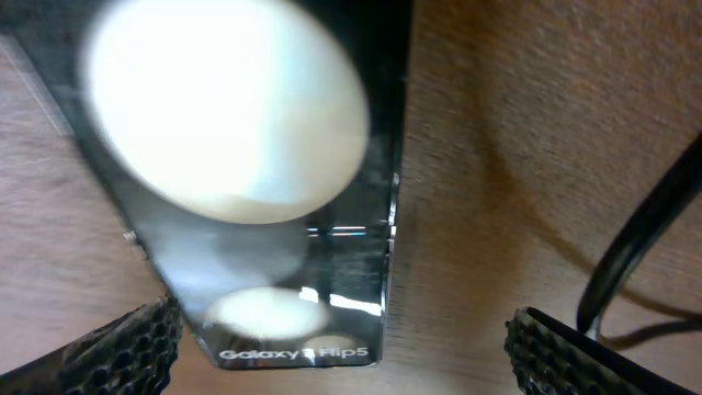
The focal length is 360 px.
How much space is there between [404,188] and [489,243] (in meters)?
0.037

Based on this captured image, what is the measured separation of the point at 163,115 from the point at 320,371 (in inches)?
5.61

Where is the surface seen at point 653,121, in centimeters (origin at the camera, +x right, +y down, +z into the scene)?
(7.3, -1.9, 8.5)

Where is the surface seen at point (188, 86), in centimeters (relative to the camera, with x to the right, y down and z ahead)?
(-3.1, -2.1, 6.6)

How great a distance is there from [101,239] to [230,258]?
0.045 meters

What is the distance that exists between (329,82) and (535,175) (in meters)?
0.062

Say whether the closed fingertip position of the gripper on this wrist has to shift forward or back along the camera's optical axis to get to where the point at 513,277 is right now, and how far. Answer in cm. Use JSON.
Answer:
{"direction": "forward", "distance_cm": 2.9}

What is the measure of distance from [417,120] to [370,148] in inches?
0.59

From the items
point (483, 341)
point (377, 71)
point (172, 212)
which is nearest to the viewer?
point (377, 71)

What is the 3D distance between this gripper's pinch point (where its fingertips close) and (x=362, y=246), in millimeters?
21

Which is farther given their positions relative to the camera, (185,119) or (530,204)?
(530,204)

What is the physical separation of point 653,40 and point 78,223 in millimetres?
152

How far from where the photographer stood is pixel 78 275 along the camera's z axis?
0.396ft

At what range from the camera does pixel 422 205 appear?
0.333ft

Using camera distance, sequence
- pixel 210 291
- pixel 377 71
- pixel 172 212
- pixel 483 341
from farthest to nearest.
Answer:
pixel 483 341
pixel 210 291
pixel 172 212
pixel 377 71

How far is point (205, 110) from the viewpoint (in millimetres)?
69

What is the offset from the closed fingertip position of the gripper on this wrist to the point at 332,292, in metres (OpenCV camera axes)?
(-0.005, -0.004, 0.017)

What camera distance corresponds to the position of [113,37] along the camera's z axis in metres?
0.061

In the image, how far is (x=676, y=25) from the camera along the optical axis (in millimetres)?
71

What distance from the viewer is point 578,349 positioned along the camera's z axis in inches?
2.80

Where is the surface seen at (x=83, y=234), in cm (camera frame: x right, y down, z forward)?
(-8.2, 1.1, 10.7)

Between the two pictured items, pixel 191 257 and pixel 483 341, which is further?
pixel 483 341

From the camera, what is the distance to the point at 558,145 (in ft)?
0.292

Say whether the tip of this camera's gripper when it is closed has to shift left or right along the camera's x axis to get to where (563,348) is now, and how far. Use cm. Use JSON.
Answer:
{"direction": "right", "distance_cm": 4.6}

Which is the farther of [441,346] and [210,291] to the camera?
[441,346]

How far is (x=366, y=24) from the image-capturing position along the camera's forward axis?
0.203 ft

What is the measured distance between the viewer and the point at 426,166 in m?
0.093
